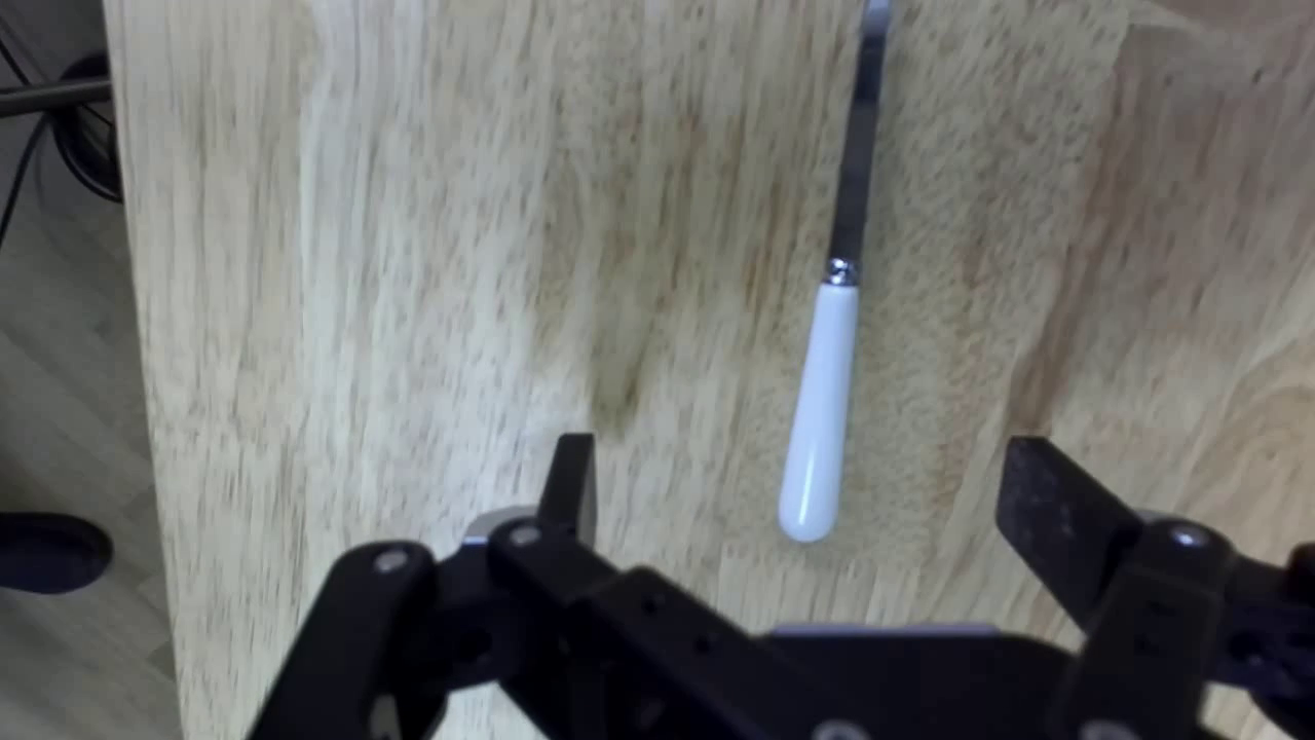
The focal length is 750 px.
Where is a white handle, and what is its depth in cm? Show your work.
Location: (815, 458)
Opposite edges: (796, 410), (846, 415)
Span in the image = √((846 − 796)² + (415 − 410)²) = 50 px
Actual span ≈ 1.1 cm
Distance from the camera = focal length × actual span ÷ span in the image = 750 × 1.1 ÷ 50 = 16.5 cm
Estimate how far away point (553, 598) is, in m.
0.098
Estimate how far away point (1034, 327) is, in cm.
16.2
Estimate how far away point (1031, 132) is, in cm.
14.7
